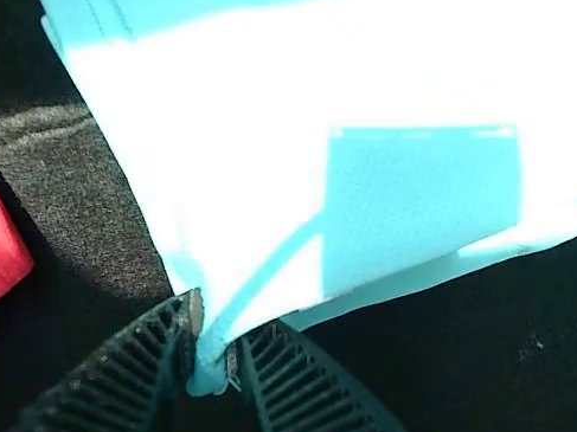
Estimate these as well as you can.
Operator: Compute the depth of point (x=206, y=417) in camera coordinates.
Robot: 9.5 inches
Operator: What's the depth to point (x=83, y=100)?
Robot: 6.9 inches
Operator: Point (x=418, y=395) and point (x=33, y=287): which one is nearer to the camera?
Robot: point (x=33, y=287)
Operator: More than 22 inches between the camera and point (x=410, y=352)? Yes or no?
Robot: no
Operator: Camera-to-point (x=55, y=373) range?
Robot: 8.9 inches
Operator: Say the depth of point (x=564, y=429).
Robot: 10.1 inches
